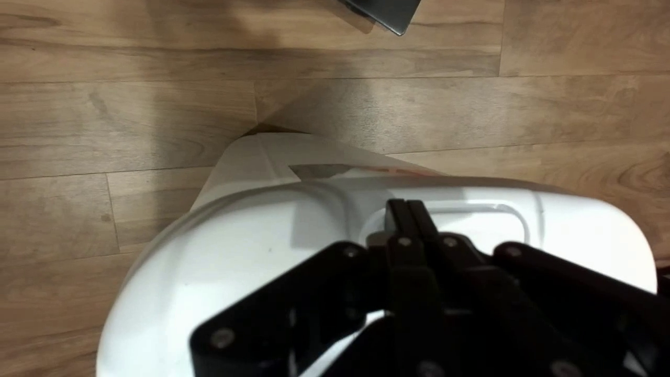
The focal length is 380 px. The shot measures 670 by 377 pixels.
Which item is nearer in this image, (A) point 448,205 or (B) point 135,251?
(A) point 448,205

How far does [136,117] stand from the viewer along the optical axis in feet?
2.133

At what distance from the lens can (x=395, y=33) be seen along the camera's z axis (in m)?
0.661

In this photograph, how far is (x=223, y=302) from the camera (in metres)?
0.150

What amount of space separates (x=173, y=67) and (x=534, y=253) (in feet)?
2.182

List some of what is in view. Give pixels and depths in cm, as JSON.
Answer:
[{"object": "recessed panel", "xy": [489, 227], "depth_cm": 18.1}]

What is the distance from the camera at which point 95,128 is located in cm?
63.8

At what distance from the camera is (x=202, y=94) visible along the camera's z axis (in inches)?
26.33

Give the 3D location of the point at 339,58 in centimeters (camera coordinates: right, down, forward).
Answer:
(0.4, -24.4, 71.5)

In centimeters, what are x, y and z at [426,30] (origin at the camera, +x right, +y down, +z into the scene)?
(17.3, -30.9, 74.4)

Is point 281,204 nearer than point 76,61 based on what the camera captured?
Yes

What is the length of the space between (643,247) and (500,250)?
15.9 cm

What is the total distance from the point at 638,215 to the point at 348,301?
119.3 centimetres

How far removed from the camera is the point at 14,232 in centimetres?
64.3

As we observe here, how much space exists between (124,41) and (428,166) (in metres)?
0.603

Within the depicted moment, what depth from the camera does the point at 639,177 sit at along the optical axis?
983mm

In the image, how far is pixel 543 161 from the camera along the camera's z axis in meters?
0.893

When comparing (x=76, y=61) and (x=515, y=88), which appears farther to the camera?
(x=515, y=88)
